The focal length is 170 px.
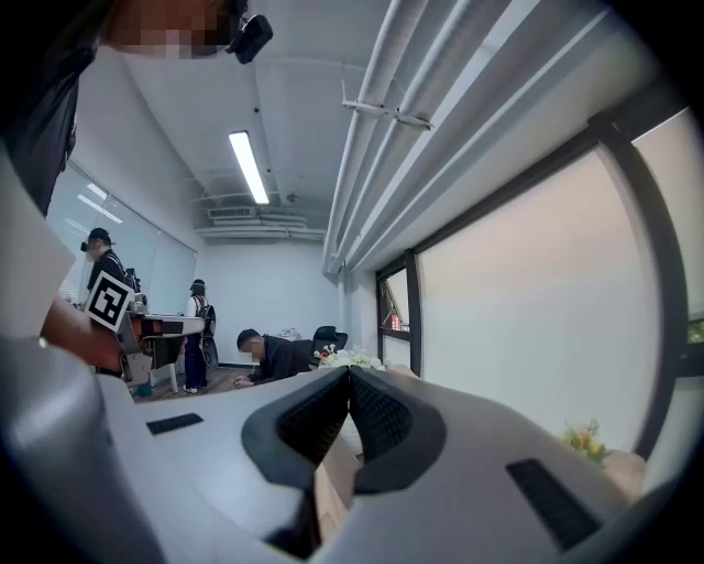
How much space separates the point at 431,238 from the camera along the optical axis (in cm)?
128.8

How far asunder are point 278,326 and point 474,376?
118.47 inches

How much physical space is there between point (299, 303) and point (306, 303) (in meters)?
0.127

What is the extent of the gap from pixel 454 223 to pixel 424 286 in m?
0.651

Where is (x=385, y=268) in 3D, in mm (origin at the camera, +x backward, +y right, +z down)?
(-2183, 458, -225)

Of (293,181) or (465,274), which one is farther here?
(293,181)

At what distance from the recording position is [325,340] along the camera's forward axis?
1.883 m

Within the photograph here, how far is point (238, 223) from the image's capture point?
102.17 inches

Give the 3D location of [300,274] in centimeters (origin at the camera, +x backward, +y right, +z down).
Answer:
(-320.8, -99.4, -20.4)

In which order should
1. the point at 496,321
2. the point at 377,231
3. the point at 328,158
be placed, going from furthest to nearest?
the point at 328,158
the point at 377,231
the point at 496,321

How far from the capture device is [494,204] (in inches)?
28.46

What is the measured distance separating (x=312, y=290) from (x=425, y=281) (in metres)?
2.253

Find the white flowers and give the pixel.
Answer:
(350,358)

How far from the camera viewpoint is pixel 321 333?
1900 millimetres

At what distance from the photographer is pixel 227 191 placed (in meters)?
2.365

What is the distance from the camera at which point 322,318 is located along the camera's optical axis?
3.140 metres

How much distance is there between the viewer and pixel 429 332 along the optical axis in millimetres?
1379

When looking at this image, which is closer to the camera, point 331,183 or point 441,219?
point 441,219
